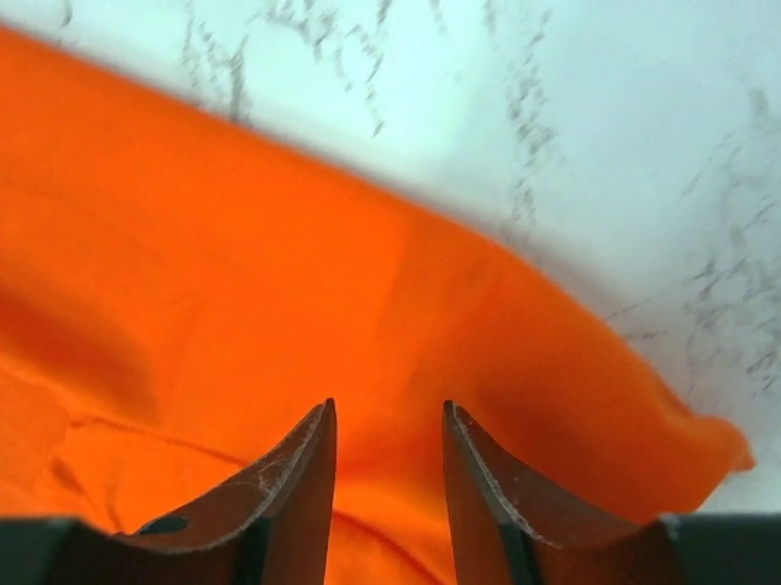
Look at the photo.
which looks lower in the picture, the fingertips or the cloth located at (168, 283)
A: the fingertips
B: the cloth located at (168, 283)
A
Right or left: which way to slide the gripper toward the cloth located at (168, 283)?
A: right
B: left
B
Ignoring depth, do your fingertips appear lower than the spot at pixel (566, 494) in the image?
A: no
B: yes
A
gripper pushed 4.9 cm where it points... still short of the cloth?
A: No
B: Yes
B
